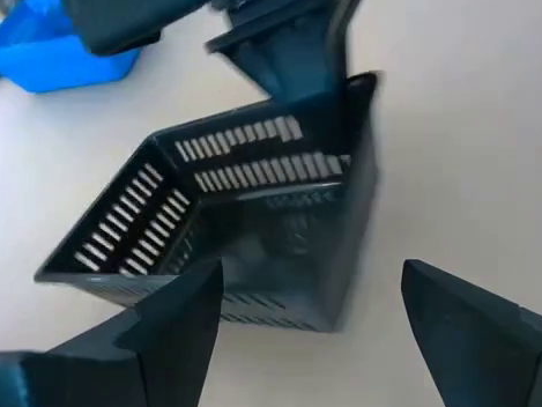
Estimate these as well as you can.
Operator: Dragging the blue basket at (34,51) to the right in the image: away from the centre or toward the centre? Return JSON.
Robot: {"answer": "toward the centre"}
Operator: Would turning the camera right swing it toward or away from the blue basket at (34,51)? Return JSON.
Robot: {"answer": "away from"}
